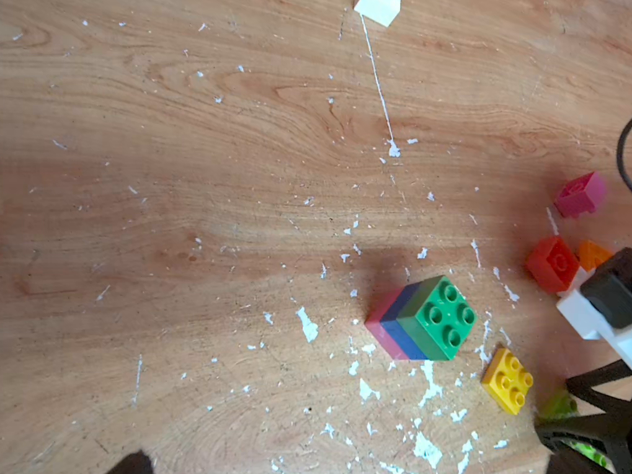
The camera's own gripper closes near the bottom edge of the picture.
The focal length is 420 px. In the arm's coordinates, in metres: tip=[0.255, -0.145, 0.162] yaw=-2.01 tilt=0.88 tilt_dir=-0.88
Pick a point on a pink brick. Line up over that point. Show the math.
Pink brick: pixel (580, 194)
Spot straight below the gripper: (220, 418)
Gap right in the picture: about 0.289 m
Gap up in the picture: about 0.161 m
Picture right, in the arm's axes = (cos(yaw), sin(yaw)) = (cos(-2.01), sin(-2.01)) = (-0.425, -0.905)
Picture up, in the arm's axes = (-sin(yaw), cos(yaw)) = (0.905, -0.425)
Move = gap right * picture right + gap up * picture up = 0.289 * (-0.425, -0.905) + 0.161 * (0.905, -0.425) = (0.023, -0.330) m
Target = tip + move = (0.255, -0.145) + (0.023, -0.330) = (0.278, -0.475) m
Length of the move = sqrt(0.023^2 + (-0.330)^2) = 0.331 m
Lined up before the move (within 0.02 m)? 0.331 >= 0.02, so no
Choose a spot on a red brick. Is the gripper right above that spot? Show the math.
Red brick: pixel (549, 262)
Spot straight below the gripper: (220, 418)
Gap right in the picture: about 0.246 m
Gap up in the picture: about 0.101 m
Picture right, in the arm's axes = (cos(yaw), sin(yaw)) = (cos(-2.01), sin(-2.01)) = (-0.425, -0.905)
Picture up, in the arm's axes = (-sin(yaw), cos(yaw)) = (0.905, -0.425)
Move = gap right * picture right + gap up * picture up = 0.246 * (-0.425, -0.905) + 0.101 * (0.905, -0.425) = (-0.013, -0.266) m
Target = tip + move = (0.255, -0.145) + (-0.013, -0.266) = (0.242, -0.411) m
Length of the move = sqrt((-0.013)^2 + (-0.266)^2) = 0.266 m
Lined up (within 0.02 m)? 0.266 >= 0.02, so no
